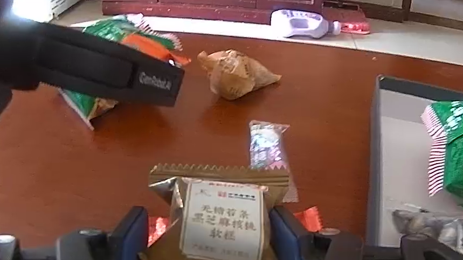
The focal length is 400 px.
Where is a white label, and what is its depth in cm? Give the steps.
Pixel: (222, 224)
Opposite edges: (183, 220), (261, 227)
Apparent size = sqrt((261 - 183)^2 + (227 - 220)^2) = 78 px
True size: about 2.3 cm
Distance from the camera = focal length * true size / apparent size = 400 * 2.3 / 78 = 11.8 cm
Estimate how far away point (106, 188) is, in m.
0.290
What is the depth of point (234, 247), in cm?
11.1
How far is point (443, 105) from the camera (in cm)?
28.0
